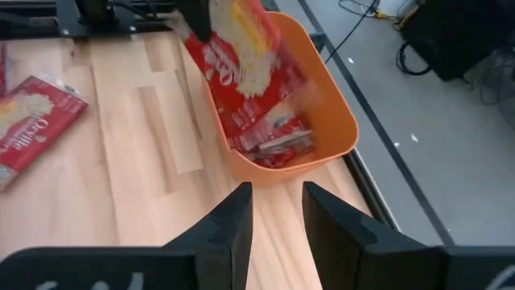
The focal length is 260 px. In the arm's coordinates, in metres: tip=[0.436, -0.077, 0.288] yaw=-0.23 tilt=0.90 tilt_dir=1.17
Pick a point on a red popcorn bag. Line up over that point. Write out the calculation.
Red popcorn bag: pixel (42, 107)
Where the gripper would land: (217, 264)
Error right in the image ≈ -0.277 m
Error up in the image ≈ 0.199 m
Image right, in the arm's axes = (cos(yaw), sin(yaw)) = (cos(-0.23), sin(-0.23)) = (0.974, -0.228)
Image up, in the arm's axes = (-sin(yaw), cos(yaw)) = (0.228, 0.974)
Move = error right · image right + error up · image up = -0.277 · (0.974, -0.228) + 0.199 · (0.228, 0.974) = (-0.224, 0.257) m
Target = tip + move = (0.436, -0.077) + (-0.224, 0.257) = (0.212, 0.180) m
Distance to move = √((-0.224)² + 0.257²) = 0.341 m
Lined up before moving (within 0.02 m)? 0.341 ≥ 0.02, so no
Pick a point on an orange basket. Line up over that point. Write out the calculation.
Orange basket: pixel (333, 124)
Where the gripper would land: (217, 264)
Error right in the image ≈ 0.157 m
Error up in the image ≈ 0.196 m
Image right, in the arm's axes = (cos(yaw), sin(yaw)) = (cos(-0.23), sin(-0.23)) = (0.974, -0.228)
Image up, in the arm's axes = (-sin(yaw), cos(yaw)) = (0.228, 0.974)
Move = error right · image right + error up · image up = 0.157 · (0.974, -0.228) + 0.196 · (0.228, 0.974) = (0.198, 0.155) m
Target = tip + move = (0.436, -0.077) + (0.198, 0.155) = (0.634, 0.078) m
Distance to move = √(0.198² + 0.155²) = 0.251 m
Lined up before moving (within 0.02 m)? 0.251 ≥ 0.02, so no
